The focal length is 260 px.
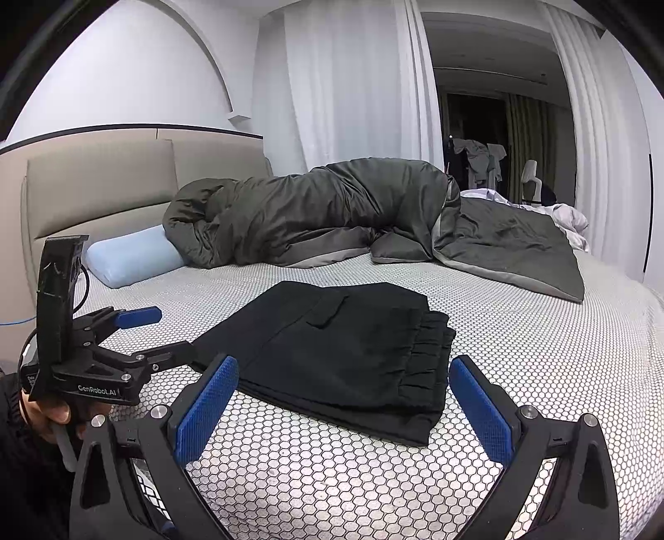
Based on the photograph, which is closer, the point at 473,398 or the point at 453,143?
the point at 473,398

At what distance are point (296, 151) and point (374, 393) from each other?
116.53 inches

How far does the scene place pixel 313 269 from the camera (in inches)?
30.27

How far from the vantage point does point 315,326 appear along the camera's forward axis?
37.5 cm

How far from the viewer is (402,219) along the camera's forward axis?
2.935 feet

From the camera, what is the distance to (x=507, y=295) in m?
0.490

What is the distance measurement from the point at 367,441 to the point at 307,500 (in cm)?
7.8

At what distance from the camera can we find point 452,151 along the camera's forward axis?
3600mm

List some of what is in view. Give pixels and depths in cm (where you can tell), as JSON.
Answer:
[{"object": "light blue pillow", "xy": [129, 258], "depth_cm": 70.9}, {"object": "headboard", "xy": [100, 187]}]

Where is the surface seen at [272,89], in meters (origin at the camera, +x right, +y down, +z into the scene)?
(-0.909, -2.483, 2.458)

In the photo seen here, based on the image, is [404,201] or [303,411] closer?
[303,411]

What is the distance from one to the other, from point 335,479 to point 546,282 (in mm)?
645

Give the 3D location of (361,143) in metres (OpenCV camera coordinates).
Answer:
(0.176, -1.446, 2.327)

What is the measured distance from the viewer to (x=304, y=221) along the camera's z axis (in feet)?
2.867

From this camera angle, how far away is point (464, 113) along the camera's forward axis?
3.570m

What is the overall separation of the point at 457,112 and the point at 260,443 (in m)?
5.218

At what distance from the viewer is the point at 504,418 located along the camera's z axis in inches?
2.50

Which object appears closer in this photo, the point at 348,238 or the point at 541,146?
the point at 348,238
